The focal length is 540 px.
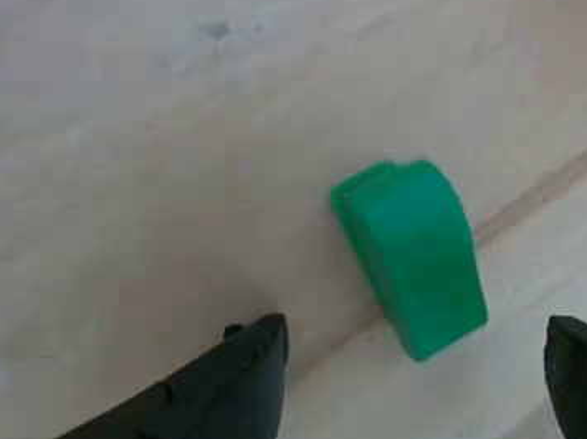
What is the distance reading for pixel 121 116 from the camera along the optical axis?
10.7 cm

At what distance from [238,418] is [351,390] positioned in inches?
1.77

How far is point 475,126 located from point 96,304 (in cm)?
8.7

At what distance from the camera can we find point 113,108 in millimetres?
107

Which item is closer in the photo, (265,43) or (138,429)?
(138,429)

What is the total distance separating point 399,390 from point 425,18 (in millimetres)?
82

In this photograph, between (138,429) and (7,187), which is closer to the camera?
(138,429)

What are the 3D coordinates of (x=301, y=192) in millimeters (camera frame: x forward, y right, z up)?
(112, 2, 6)

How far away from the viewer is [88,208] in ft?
0.353

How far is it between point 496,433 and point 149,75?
0.364ft

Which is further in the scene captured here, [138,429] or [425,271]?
[425,271]

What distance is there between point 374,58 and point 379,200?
0.111ft

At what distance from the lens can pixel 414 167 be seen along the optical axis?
9.9cm

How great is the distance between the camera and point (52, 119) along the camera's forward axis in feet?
0.346

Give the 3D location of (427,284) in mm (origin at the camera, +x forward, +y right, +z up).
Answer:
(98, 25, -12)

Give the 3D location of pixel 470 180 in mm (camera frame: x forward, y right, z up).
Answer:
(115, 39, 9)

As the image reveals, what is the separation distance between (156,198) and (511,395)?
9.3 cm

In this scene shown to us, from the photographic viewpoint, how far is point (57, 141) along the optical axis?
0.348 feet

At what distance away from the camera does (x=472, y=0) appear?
11.2 cm

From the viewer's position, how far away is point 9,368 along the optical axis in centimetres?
10.9

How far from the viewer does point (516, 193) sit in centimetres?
11.7
